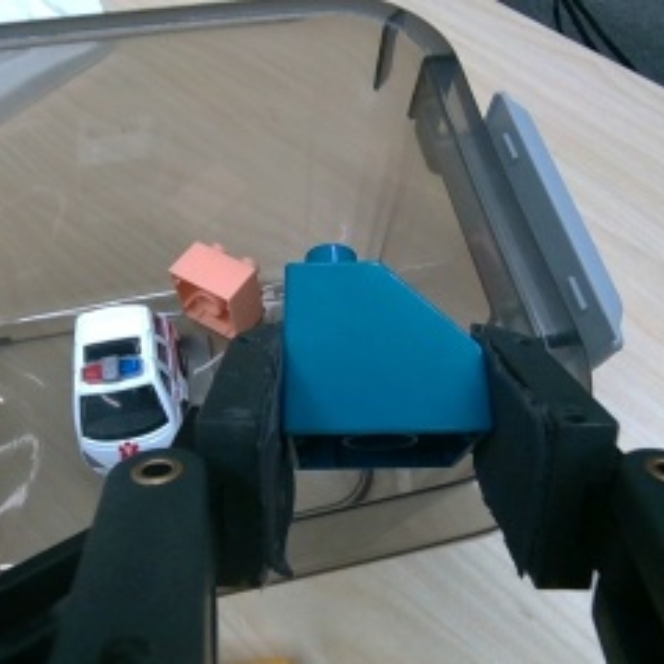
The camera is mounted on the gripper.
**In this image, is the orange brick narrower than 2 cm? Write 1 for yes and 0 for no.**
0

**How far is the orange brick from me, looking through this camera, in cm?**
24.8 cm from the camera.

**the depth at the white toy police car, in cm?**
21.8 cm, roughly.

